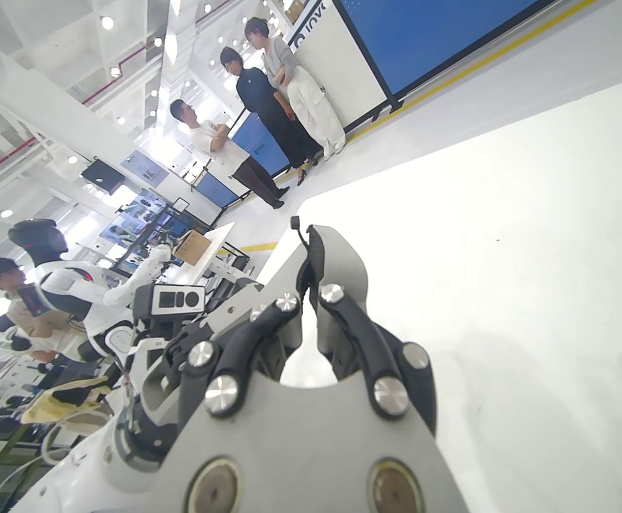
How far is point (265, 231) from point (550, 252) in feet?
9.165

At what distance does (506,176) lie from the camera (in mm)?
293

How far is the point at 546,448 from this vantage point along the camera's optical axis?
0.156m

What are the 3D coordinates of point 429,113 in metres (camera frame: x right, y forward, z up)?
(0.841, 1.778, 1.040)

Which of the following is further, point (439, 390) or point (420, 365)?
point (439, 390)

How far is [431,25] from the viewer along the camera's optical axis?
1.687 metres

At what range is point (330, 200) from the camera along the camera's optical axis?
61.2 centimetres

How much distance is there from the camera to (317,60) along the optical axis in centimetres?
213.8

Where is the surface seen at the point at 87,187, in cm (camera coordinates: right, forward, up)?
(-399.5, 359.4, 86.9)

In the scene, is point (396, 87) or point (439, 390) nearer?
point (439, 390)

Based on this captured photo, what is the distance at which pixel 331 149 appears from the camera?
101.10 inches

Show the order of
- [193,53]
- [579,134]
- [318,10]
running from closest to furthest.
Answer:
[579,134] → [318,10] → [193,53]

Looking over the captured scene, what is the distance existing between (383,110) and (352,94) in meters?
0.413

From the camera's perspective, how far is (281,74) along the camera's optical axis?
6.661 feet

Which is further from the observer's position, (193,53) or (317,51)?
(193,53)

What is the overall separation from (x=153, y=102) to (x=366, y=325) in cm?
616.4

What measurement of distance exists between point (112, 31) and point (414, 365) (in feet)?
17.853

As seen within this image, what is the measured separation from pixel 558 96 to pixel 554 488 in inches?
64.79

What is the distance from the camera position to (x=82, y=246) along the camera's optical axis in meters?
3.569

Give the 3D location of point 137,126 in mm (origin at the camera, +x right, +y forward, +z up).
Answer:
(-3756, 4263, 2237)

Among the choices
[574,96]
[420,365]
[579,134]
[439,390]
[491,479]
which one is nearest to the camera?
[420,365]

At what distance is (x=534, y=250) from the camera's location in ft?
0.746

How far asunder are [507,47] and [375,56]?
0.986m
